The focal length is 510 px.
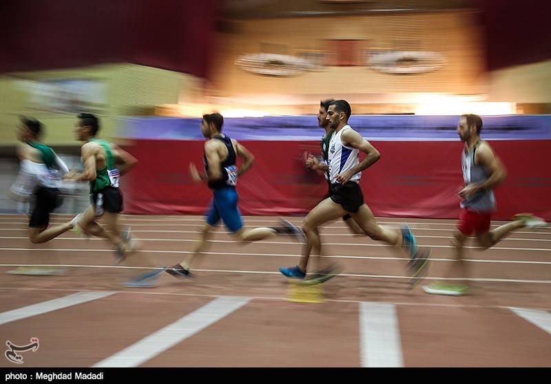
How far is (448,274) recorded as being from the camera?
17.3 ft

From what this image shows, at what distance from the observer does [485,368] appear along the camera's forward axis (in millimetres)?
2996

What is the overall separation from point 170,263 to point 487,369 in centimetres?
496

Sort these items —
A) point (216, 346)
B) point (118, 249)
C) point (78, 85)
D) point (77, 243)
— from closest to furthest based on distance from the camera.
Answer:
point (216, 346)
point (118, 249)
point (77, 243)
point (78, 85)

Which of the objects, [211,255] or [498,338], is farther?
[211,255]

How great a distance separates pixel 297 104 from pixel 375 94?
2914 mm

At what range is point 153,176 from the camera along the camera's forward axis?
14.8 m

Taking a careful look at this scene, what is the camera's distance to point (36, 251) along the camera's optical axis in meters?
6.46

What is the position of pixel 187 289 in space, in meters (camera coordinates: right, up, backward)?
(-0.92, -1.03, -5.36)

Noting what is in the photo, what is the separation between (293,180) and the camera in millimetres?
14117

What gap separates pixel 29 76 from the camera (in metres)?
16.6

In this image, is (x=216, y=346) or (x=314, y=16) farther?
(x=314, y=16)

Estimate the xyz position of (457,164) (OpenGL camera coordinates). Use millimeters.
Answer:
(4771, 722, -13328)

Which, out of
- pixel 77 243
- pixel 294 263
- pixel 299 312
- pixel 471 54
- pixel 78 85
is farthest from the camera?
pixel 471 54

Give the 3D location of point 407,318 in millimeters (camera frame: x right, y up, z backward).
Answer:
(1091, -1049, -4211)

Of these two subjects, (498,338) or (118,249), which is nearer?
(498,338)

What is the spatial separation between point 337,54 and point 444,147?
770 centimetres

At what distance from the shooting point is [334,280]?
19.4 feet

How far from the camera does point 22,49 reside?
1664cm

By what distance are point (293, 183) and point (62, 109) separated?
8050mm

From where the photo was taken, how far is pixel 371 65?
63.8ft

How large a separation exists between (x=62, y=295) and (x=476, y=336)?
3.82 meters

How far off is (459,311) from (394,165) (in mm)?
9488
